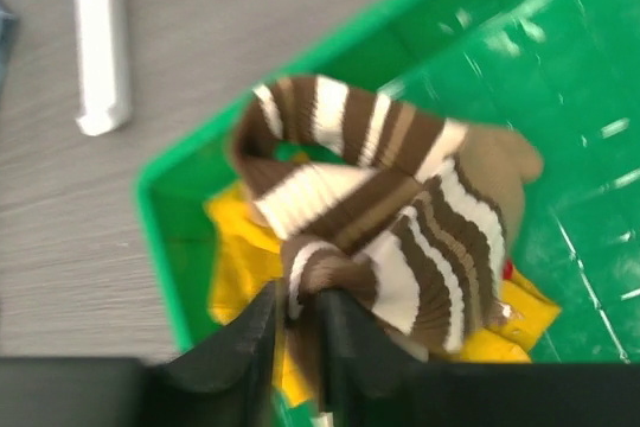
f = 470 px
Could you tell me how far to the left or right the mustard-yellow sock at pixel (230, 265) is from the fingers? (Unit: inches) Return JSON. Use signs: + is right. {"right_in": -2.0}
